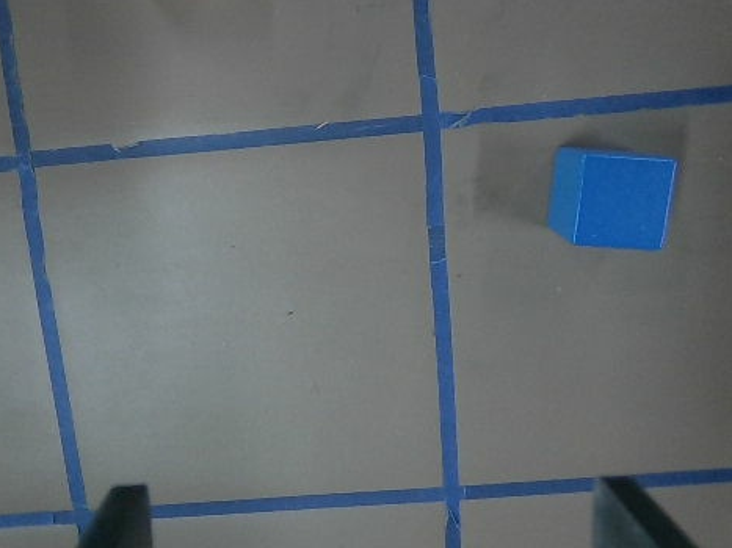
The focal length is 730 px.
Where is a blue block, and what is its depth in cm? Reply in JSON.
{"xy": [612, 196], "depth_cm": 38.0}
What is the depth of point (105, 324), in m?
0.459
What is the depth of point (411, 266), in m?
0.443
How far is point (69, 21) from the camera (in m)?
0.423
